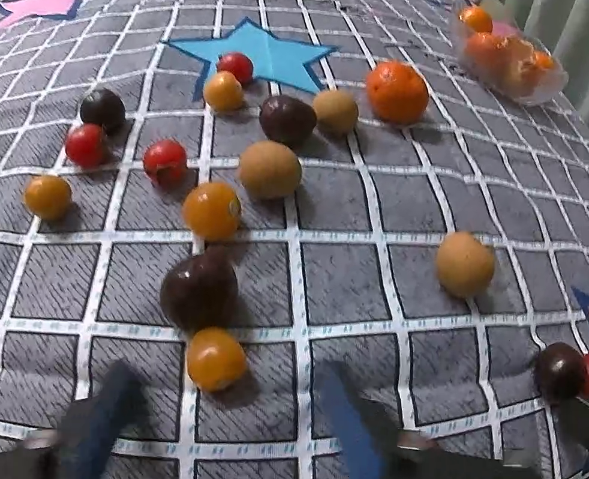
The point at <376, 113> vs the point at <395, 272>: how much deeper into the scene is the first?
Around 0.059m.
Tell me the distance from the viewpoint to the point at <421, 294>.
Around 0.150m.
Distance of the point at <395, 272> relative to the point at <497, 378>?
Around 0.065m.
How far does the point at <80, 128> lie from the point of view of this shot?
Around 0.153m.
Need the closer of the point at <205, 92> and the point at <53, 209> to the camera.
The point at <53, 209>.
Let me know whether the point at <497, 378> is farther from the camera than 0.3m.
No.
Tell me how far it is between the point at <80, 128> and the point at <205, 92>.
Around 0.072m.
